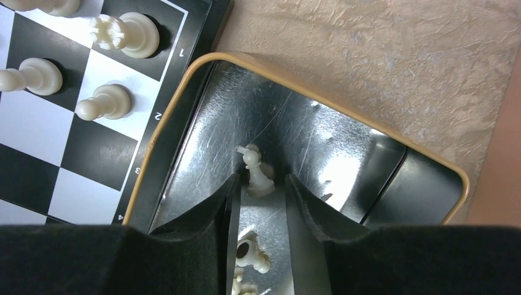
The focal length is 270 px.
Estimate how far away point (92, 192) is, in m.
0.139
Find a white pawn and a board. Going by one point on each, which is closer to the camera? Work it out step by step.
White pawn: at (37, 76), depth ≈ 11.1 cm
Board: at (71, 158), depth ≈ 13.3 cm
Comparison: 11.1 < 13.3
Closer: white pawn
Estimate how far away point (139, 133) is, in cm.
12.8
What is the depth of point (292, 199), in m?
0.109
